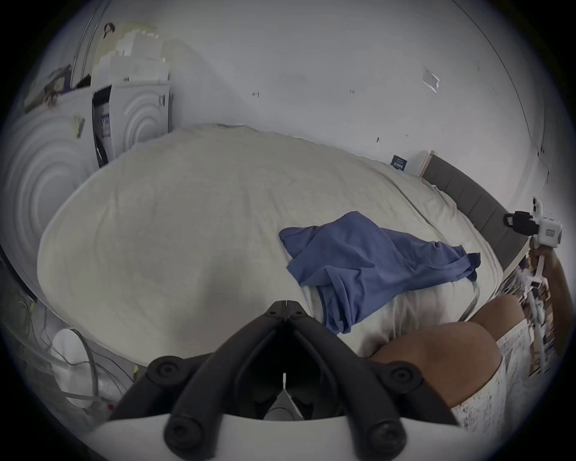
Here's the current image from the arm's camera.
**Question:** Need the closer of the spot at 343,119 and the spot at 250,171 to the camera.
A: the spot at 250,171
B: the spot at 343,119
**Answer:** A

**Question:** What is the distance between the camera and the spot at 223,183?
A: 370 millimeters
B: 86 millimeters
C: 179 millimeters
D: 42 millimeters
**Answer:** A

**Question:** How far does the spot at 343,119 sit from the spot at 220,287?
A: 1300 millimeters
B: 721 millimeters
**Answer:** A

